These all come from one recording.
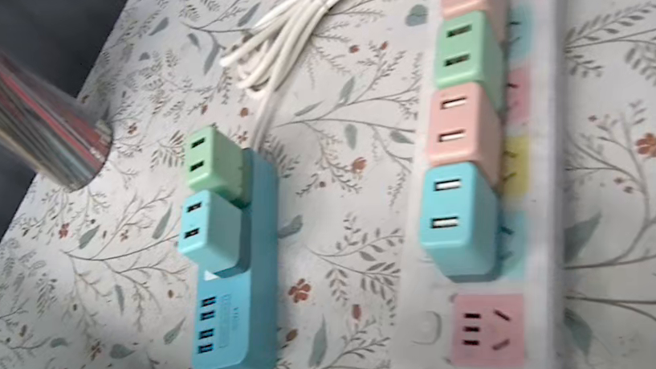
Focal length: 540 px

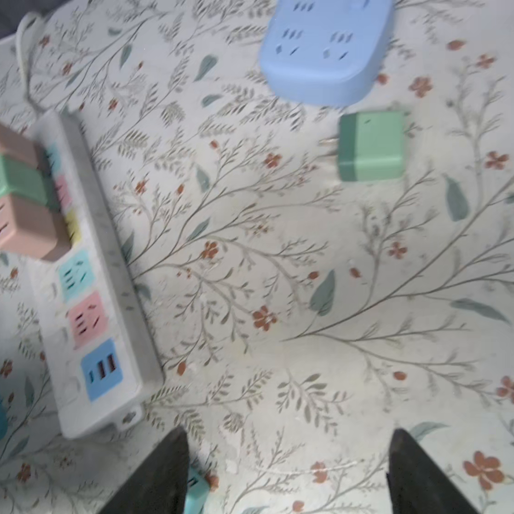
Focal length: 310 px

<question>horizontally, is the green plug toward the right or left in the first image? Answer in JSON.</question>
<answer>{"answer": "left"}</answer>
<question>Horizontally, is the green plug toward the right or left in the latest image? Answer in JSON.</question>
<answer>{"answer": "right"}</answer>
